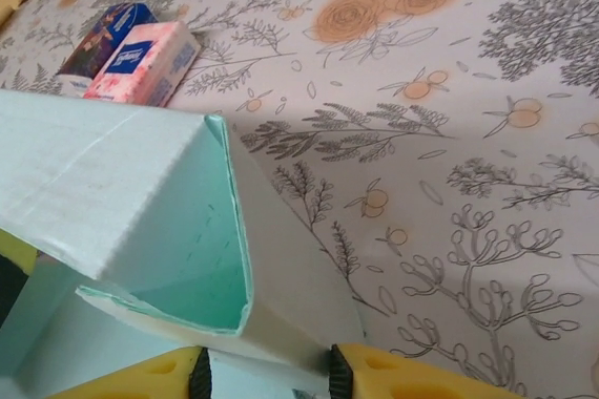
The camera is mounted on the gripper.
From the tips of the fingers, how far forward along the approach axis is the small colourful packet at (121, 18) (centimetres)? 26.5 cm in the pointing direction.
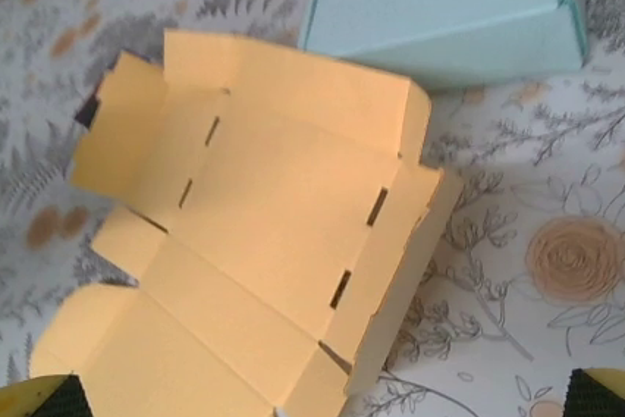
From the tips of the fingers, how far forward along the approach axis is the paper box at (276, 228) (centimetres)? 21.2 cm in the pointing direction.
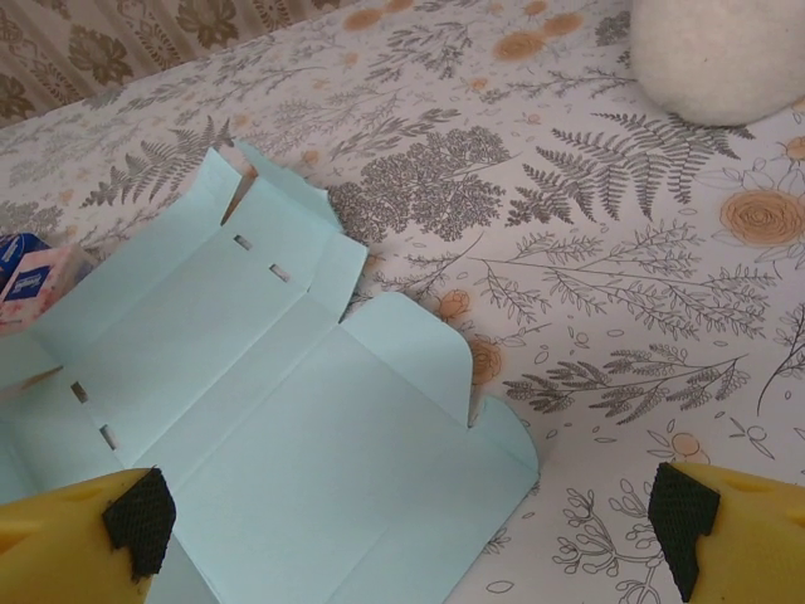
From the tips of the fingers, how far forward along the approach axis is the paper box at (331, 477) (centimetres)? 12.0 cm in the pointing direction.
